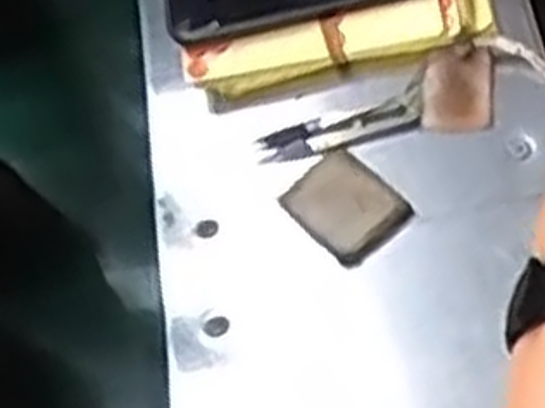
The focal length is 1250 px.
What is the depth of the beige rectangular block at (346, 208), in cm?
72.2
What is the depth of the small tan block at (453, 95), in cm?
75.1
